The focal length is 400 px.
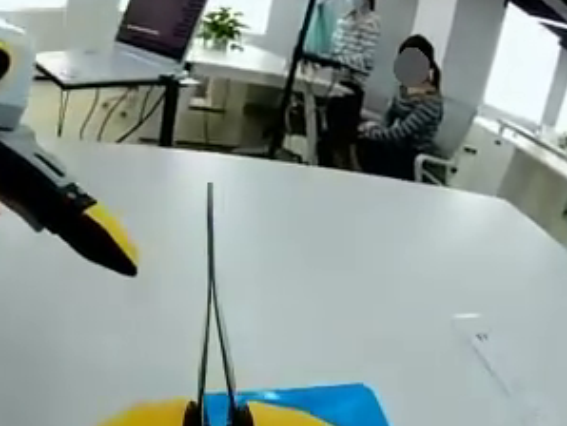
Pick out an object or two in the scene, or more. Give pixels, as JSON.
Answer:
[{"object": "tweezers", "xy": [210, 299]}]

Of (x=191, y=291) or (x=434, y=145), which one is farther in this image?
(x=434, y=145)

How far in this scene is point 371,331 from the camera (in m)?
0.40

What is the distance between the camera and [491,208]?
925mm

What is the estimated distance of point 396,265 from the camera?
537mm

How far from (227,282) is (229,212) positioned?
0.522 ft

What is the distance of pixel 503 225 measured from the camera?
834mm

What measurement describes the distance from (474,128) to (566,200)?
99.4cm

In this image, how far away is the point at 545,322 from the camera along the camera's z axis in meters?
0.50

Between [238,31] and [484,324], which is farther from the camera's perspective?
[238,31]

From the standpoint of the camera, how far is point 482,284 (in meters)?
0.55

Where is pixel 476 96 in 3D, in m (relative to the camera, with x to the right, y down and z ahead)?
(2.166, -1.270, 3.952)

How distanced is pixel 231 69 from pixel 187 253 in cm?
183.1

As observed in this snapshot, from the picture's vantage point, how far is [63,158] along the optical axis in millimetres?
564

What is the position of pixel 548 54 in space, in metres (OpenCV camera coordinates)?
(3.735, -2.138, 4.333)

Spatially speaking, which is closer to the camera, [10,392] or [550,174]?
[10,392]

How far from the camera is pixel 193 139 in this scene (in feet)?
10.42

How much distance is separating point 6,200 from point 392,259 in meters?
0.47
